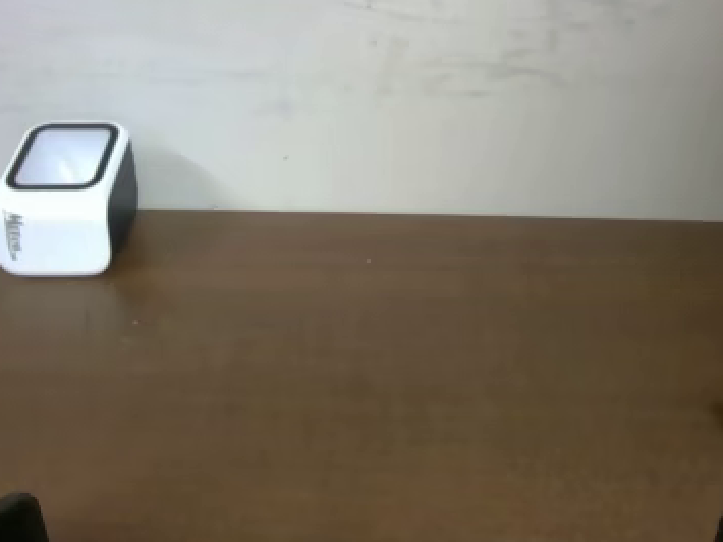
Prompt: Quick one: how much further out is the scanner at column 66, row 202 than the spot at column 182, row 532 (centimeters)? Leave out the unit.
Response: 19.9

